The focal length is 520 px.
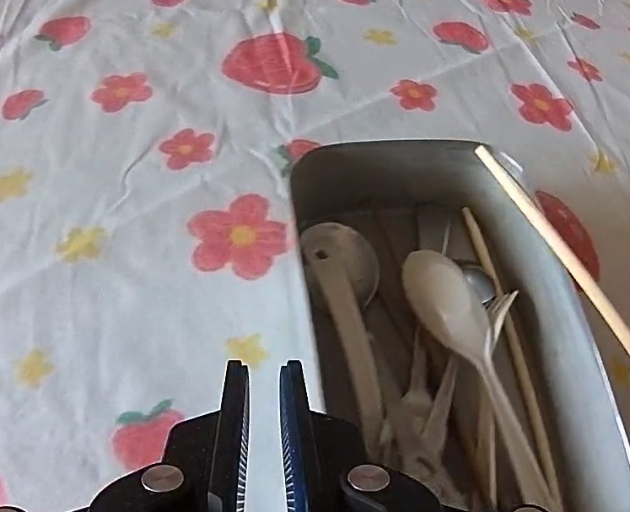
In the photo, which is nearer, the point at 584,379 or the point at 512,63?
the point at 584,379

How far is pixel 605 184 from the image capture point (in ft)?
1.082

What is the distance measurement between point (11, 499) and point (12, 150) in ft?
0.747

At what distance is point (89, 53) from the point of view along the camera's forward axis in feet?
1.196

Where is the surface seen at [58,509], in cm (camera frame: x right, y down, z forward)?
(-11.0, 11.3, 18.9)

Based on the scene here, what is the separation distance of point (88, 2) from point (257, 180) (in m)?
0.284

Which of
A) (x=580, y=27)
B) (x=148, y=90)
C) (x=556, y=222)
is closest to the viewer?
(x=556, y=222)

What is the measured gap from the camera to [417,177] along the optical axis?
0.272 metres

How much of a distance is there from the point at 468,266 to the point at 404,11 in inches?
10.87

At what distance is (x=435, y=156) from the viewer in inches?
10.26

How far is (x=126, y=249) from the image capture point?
0.267m

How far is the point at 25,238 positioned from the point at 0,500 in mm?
149

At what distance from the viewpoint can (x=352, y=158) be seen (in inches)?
9.97

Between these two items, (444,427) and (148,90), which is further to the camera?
(148,90)

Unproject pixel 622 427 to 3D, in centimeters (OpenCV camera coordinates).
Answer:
(12.7, 6.9, 17.6)

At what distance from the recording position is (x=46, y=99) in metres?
0.331

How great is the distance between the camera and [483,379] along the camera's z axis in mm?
219

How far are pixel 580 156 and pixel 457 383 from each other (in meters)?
0.220

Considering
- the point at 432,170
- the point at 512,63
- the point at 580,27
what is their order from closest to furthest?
1. the point at 432,170
2. the point at 512,63
3. the point at 580,27

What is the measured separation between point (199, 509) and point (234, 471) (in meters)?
0.010

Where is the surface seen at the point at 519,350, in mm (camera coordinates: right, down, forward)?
(104, 48, 246)

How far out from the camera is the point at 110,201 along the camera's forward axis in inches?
11.21

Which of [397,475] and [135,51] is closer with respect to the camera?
[397,475]
